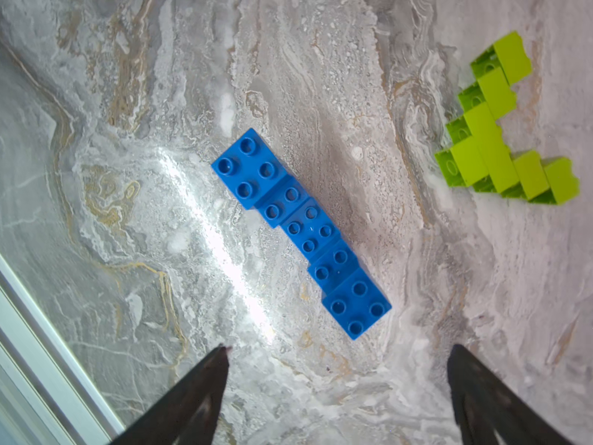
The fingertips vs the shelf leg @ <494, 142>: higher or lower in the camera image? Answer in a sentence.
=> In the camera image, the fingertips appear lower than the shelf leg @ <494, 142>.
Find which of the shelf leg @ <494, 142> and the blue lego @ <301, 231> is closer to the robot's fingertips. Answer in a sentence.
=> I'd say the blue lego.
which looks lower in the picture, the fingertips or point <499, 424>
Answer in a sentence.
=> Point <499, 424> is lower in the picture.
